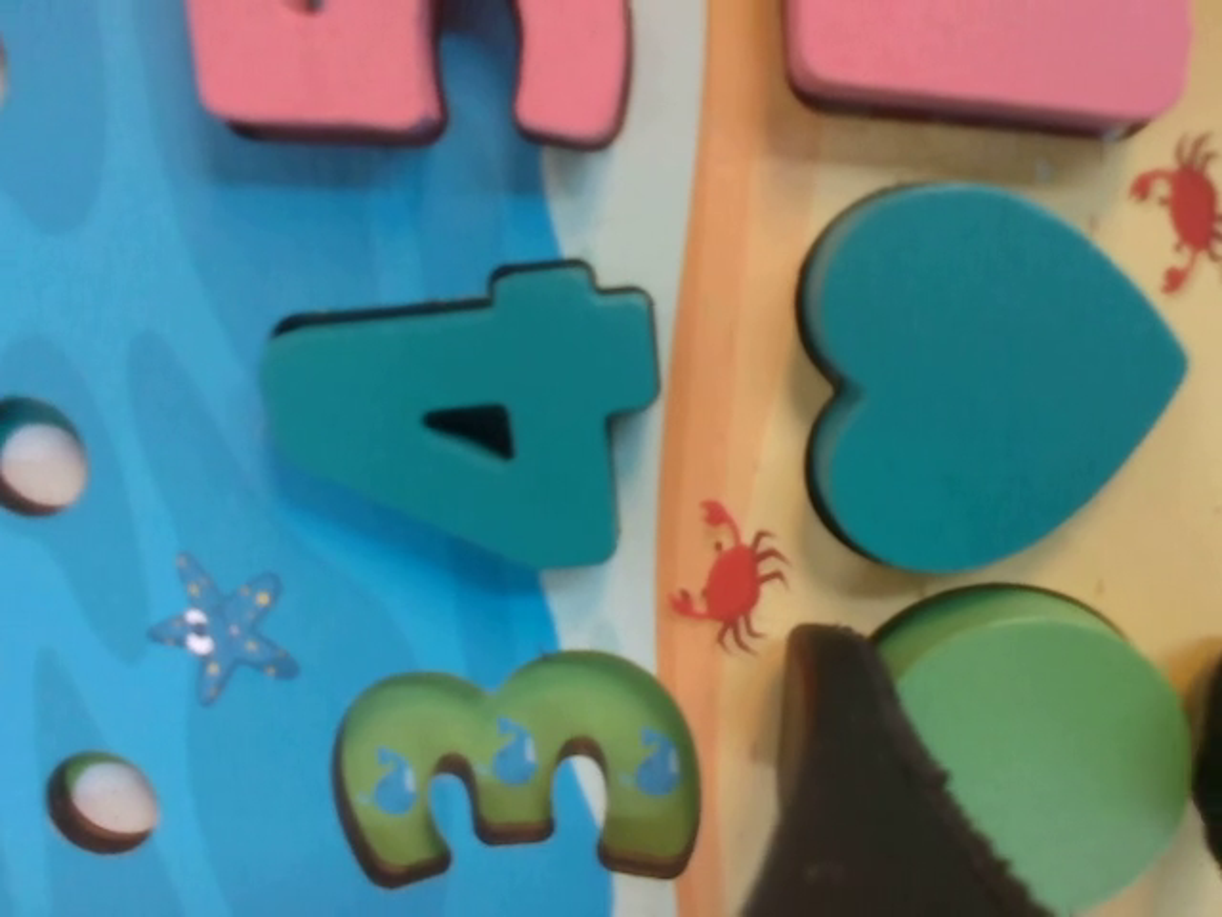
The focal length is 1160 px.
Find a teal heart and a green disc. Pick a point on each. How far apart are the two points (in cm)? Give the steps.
Teal heart: at (974, 373), depth ≈ 11.1 cm
Green disc: at (1041, 755), depth ≈ 11.8 cm
Difference across the image ≈ 3.9 cm
Depth difference = 11.8 - 11.1 = 0.7 cm
Distance = √(difference across the image² + depth difference²) = √(3.9² + 0.7²) = 4.0 cm
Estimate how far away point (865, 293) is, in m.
0.111
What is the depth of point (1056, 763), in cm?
11.8
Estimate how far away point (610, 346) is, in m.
0.113
